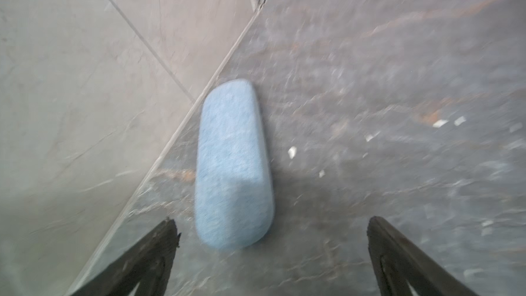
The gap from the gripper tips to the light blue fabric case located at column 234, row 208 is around 6.1 centimeters.
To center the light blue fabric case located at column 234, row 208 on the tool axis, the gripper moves 2.8 centimeters to the left and 3.4 centimeters down.
